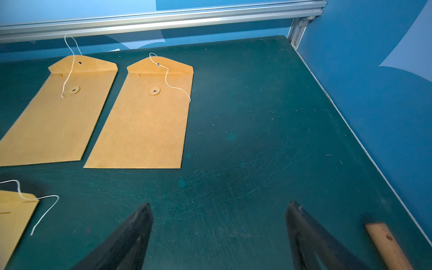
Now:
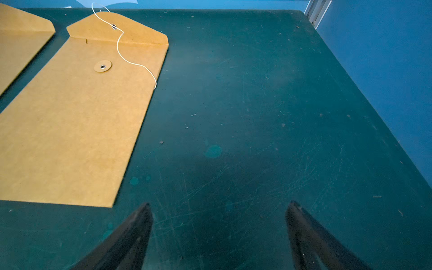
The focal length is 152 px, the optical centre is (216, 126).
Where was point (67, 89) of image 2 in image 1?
[137, 107]
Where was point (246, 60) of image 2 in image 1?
[246, 78]
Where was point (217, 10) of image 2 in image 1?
[222, 42]
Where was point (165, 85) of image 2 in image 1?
[196, 99]
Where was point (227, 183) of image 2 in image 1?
[241, 153]
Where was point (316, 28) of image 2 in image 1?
[296, 47]
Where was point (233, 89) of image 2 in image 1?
[239, 98]
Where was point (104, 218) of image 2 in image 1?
[177, 173]
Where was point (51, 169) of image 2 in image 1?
[143, 152]
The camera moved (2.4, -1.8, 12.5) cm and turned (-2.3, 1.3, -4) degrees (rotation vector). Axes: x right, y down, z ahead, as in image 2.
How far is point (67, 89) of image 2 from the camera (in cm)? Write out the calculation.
In image 1: (137, 107)
Lens distortion: small
Without the rotation = (137, 107) rotated by (2.3, -1.3, 4) degrees = (134, 95)
Disparity in x = 134 - 67 = 67 px
Pixels from centre = 134 - 216 = -82 px
Depth = (focal length * move right - pixels from centre * move ahead) / disparity = (152 * 2.4 - (-82) * 12.5) / 67 = (364.8 - (-1025)) / 67 = 1389.8 / 67 = 20.7 cm
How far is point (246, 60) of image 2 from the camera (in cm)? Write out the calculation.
In image 1: (246, 78)
Lens distortion: small, but non-square pixels can throw off triangulation
Depth ~ 27.1 cm
